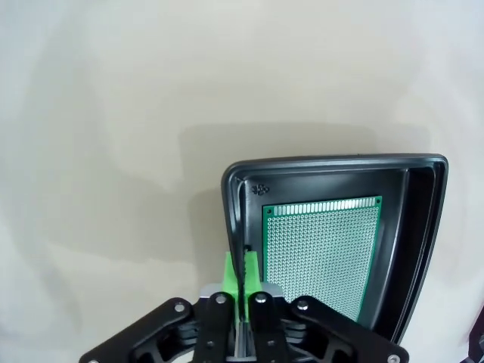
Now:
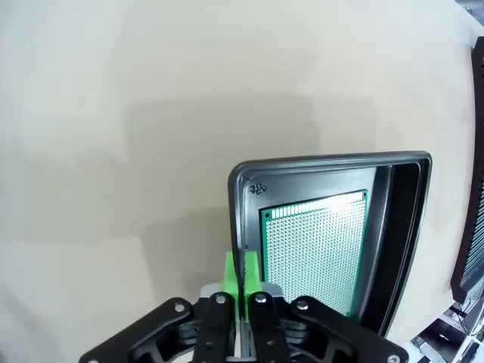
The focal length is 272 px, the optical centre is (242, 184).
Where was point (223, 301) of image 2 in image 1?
on the gripper
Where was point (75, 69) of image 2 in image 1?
out of view
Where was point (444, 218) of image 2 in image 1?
[463, 271]
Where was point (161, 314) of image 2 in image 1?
on the gripper
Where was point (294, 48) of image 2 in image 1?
[158, 60]
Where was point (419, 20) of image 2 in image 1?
out of view
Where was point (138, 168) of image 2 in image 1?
[16, 217]
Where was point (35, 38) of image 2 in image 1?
out of view
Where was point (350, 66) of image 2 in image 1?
[266, 67]
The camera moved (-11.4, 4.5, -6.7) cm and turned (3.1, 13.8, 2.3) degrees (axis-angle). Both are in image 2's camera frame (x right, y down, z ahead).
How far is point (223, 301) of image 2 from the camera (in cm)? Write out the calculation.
In image 1: it moves with the camera, so can't triangulate
Depth ≈ 10.4 cm
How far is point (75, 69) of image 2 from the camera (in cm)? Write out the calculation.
In image 1: out of view, so can't triangulate
Depth ≈ 13.4 cm
